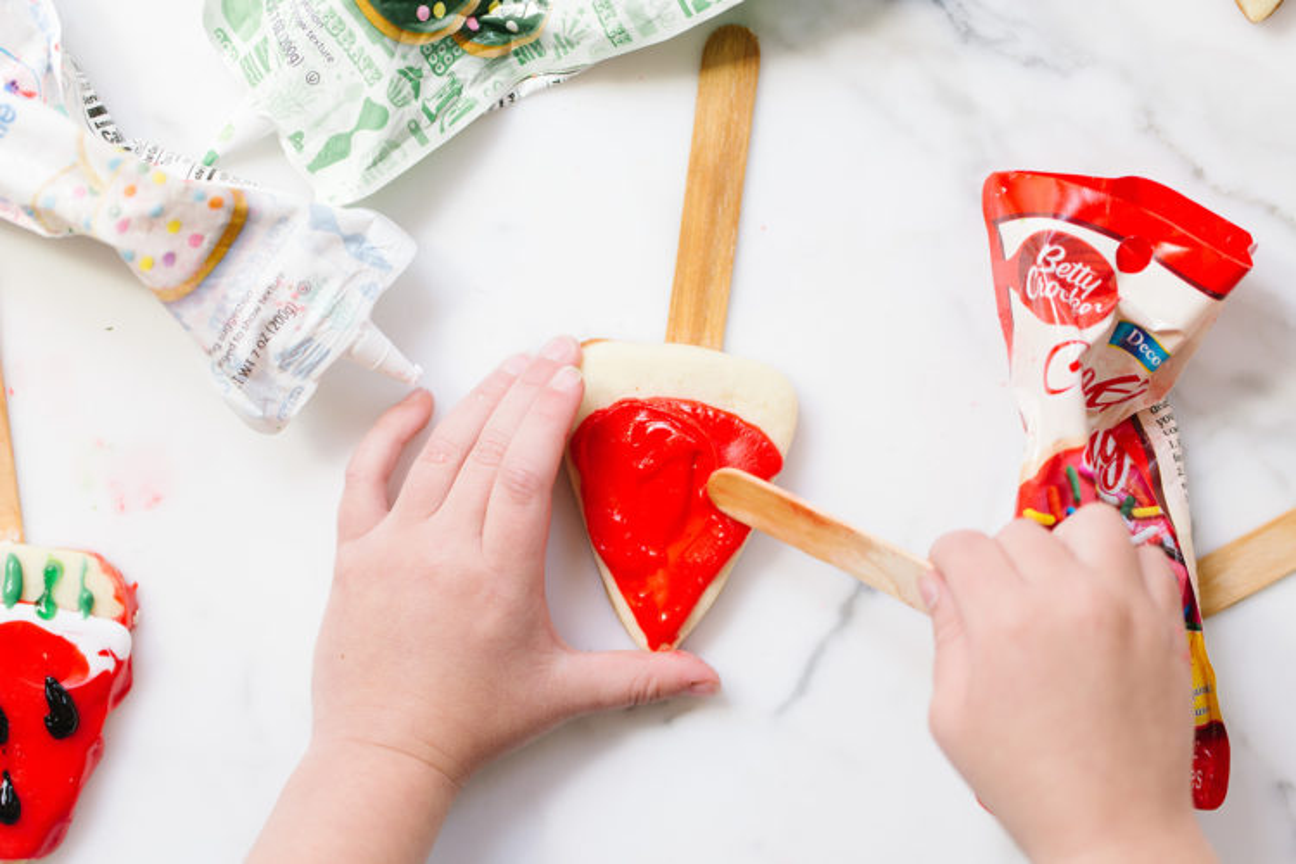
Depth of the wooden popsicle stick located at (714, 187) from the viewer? Approximately 47.9 cm.
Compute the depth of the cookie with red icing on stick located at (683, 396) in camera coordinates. Approximately 46.4 cm.
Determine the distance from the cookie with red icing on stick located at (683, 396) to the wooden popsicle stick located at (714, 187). Approximately 6.9 cm.
